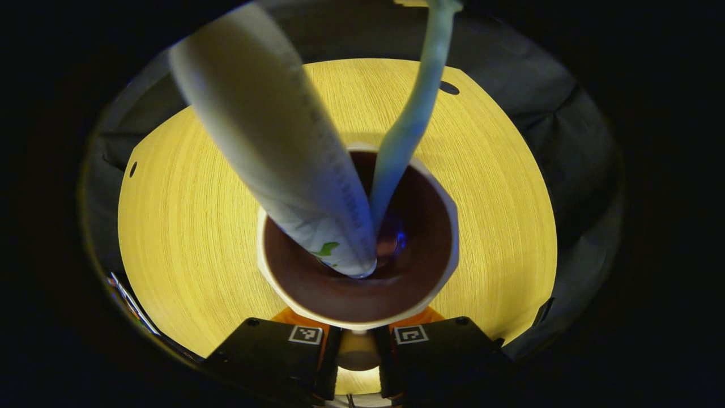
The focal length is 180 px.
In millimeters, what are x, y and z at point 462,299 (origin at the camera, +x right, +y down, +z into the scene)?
(128, 128, 173)

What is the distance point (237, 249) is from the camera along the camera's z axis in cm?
17.6

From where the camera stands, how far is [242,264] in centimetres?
17.1

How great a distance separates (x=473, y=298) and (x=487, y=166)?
266mm

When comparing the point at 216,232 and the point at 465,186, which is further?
the point at 465,186

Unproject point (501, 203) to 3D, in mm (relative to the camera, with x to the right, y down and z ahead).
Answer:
(254, -10, 253)

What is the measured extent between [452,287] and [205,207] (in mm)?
349

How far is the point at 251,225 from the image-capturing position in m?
0.193

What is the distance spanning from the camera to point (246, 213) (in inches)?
7.73

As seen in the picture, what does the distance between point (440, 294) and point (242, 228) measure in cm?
25.4

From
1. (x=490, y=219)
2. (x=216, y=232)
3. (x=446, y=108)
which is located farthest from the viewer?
(x=446, y=108)

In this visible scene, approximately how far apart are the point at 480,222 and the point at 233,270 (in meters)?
0.342

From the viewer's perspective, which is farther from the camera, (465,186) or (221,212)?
(465,186)

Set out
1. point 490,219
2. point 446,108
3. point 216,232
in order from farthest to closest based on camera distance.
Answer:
1. point 446,108
2. point 490,219
3. point 216,232

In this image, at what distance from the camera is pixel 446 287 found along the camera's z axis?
0.179 meters

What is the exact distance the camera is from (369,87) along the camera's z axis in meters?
0.289

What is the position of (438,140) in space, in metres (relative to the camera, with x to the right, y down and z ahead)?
(0.140, -0.138, 0.280)

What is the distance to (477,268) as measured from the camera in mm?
191

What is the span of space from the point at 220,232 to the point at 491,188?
0.431 metres

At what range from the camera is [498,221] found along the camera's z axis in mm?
234

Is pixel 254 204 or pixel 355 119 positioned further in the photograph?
pixel 355 119

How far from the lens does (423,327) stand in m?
0.061

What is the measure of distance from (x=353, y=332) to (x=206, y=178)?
0.309m
